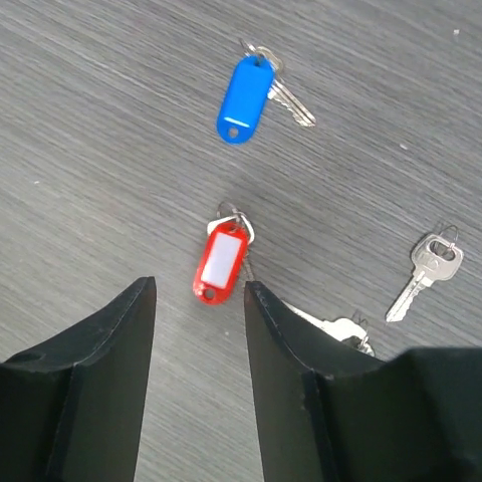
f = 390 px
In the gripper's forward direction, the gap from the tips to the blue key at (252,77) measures 125 mm.
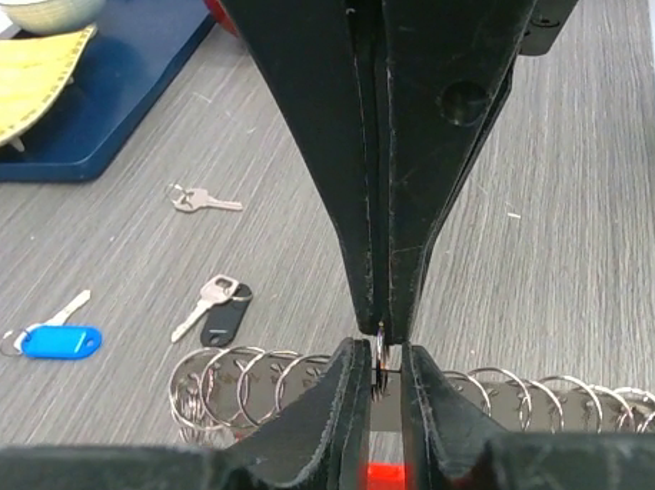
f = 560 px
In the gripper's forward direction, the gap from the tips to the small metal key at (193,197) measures 234 mm.
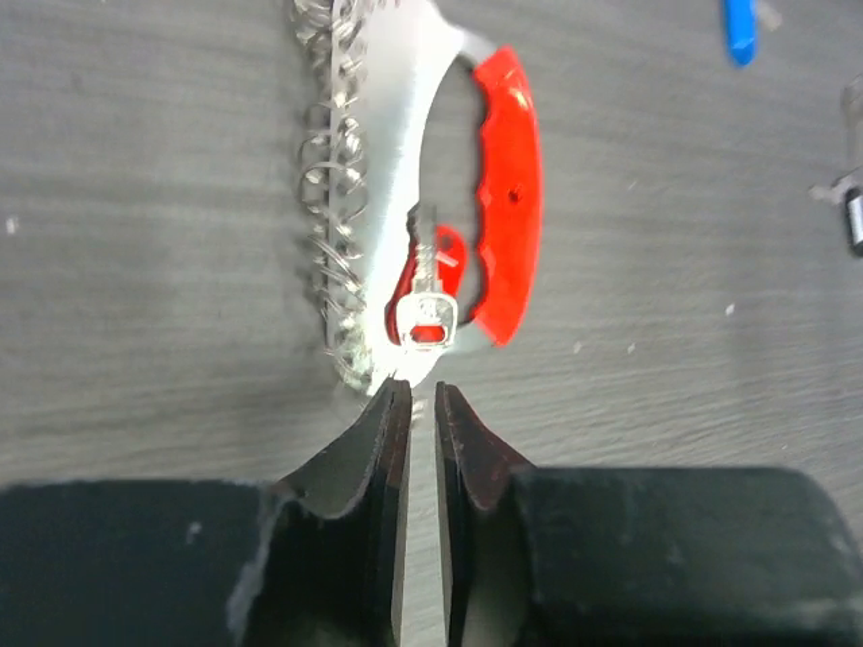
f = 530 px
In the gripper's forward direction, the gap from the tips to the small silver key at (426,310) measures 44 mm.
